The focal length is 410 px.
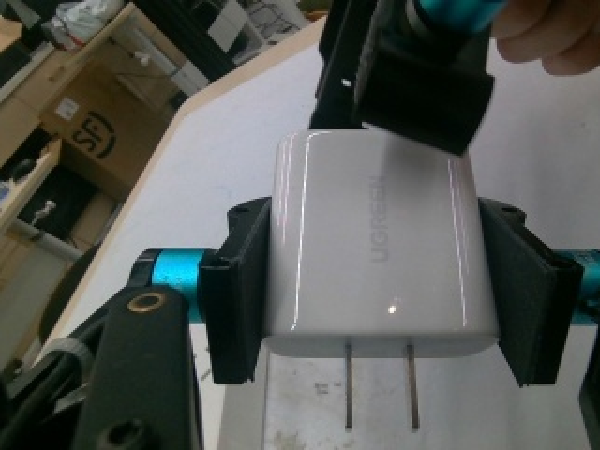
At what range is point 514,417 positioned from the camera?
141 mm

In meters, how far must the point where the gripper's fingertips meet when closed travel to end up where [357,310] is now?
0.03

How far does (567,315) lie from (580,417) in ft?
0.31

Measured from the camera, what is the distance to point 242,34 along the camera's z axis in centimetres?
266.3

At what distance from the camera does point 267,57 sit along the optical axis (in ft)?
1.75

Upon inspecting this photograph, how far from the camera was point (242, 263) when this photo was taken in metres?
0.07

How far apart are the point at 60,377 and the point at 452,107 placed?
8.8 cm

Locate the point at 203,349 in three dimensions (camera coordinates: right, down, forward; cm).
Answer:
(-5.3, 6.9, 23.0)

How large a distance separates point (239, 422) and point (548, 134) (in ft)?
0.70

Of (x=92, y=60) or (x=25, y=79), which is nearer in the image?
(x=25, y=79)

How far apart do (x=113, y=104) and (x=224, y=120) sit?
7.829 feet

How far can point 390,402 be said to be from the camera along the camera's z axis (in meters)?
0.17

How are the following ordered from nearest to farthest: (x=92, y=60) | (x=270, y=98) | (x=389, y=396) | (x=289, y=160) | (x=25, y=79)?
(x=289, y=160) → (x=389, y=396) → (x=270, y=98) → (x=25, y=79) → (x=92, y=60)

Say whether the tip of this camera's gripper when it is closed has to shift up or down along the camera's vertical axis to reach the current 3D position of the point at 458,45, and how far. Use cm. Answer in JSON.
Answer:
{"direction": "up", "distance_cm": 4.3}

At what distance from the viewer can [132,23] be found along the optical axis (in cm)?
230.1

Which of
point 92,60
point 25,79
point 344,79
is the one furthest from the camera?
point 92,60

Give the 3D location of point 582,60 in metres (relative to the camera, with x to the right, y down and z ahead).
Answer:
(0.108, -0.063, 0.145)

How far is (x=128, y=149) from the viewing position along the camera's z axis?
258.5cm

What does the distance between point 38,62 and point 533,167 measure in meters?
2.74

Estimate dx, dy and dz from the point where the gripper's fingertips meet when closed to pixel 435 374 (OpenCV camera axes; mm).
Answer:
(38, 57, 57)

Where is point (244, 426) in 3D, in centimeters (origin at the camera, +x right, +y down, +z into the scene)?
(-2.6, 9.7, 19.7)

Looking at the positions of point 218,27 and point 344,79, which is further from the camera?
point 218,27

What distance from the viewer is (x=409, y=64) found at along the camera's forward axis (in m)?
0.08

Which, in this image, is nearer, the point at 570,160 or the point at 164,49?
the point at 570,160

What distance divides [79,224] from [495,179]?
274.4 centimetres

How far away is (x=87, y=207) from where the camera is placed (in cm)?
261.3

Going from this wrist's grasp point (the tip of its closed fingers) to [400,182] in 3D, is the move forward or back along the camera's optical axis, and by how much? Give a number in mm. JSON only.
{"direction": "back", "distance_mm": 18}
